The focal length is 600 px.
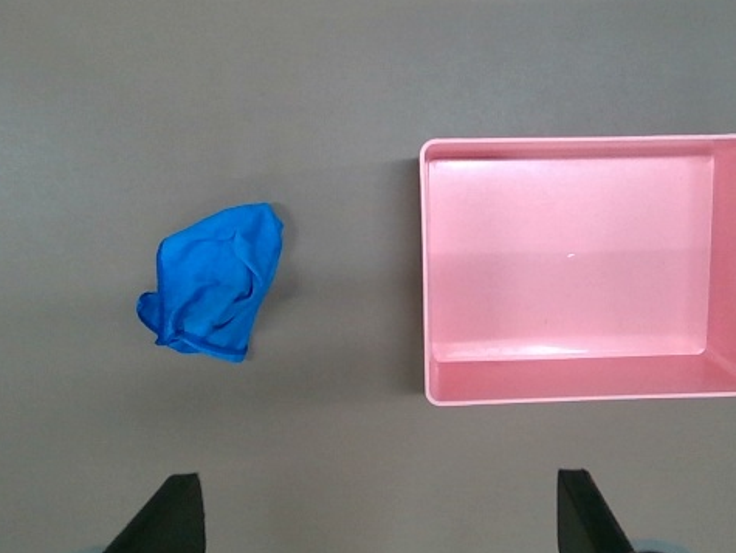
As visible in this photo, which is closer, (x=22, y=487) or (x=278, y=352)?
(x=278, y=352)

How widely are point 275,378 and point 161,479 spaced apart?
17.2 cm

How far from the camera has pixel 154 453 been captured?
67.9cm

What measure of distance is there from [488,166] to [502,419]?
0.271 metres

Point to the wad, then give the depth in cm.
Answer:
(216, 281), 60.0 cm

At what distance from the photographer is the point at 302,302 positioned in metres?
0.642

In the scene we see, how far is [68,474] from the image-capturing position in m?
0.689

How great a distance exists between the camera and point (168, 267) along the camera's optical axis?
59.5 centimetres

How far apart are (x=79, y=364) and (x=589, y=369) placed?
539 mm

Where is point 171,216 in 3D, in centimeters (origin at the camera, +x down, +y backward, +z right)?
(-6.3, -63.9, -20.3)

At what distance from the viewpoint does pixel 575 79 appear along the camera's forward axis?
0.583 metres

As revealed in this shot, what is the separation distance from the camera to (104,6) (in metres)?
0.609

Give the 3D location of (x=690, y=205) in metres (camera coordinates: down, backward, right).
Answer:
(-0.074, -0.594, 0.335)

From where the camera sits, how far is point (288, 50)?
1.975 ft

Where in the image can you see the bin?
[431,278]

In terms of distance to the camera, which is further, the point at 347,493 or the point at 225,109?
the point at 347,493

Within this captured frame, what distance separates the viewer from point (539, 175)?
60.0cm

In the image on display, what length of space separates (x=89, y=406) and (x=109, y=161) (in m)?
0.264
